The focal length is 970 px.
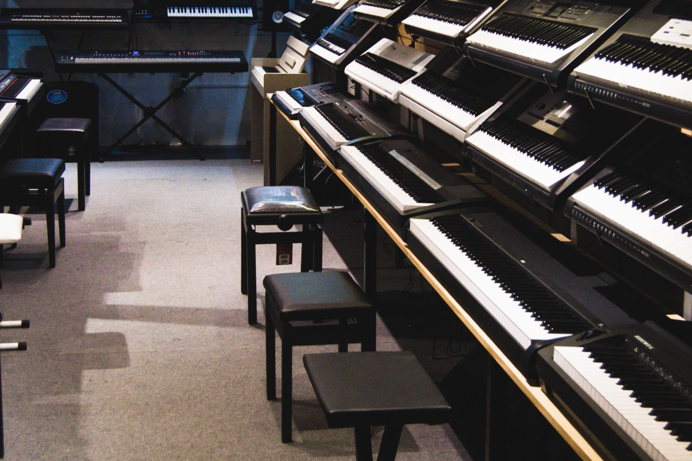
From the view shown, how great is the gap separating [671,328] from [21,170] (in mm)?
3925

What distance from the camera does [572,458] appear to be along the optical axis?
10.1 feet

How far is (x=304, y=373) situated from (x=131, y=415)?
0.73 m

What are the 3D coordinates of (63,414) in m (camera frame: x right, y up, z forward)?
(-1.02, -0.66, 3.54)

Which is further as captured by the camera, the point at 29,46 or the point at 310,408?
the point at 29,46

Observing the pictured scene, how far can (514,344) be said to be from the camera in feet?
7.22

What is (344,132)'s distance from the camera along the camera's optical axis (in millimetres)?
4512

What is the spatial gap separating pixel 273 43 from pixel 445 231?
565 cm

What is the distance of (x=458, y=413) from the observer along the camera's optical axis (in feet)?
11.7

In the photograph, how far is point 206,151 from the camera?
27.5 ft

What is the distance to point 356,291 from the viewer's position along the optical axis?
11.1 ft

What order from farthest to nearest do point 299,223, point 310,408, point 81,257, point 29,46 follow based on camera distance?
1. point 29,46
2. point 81,257
3. point 299,223
4. point 310,408

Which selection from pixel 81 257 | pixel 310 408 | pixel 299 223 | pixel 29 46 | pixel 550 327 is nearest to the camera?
pixel 550 327

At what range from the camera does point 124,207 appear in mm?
6459

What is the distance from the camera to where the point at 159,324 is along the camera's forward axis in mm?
4448

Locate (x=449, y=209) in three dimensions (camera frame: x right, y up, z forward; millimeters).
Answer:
(342, 69, 3198)

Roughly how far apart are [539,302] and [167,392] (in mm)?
1864

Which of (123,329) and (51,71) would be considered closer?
(123,329)

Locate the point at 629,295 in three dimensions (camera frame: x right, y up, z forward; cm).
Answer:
(69, -16, 238)

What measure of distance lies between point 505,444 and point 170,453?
4.39ft

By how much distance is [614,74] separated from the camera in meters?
2.20

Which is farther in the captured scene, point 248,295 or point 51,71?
point 51,71

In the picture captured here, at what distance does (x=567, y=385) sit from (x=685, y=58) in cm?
74
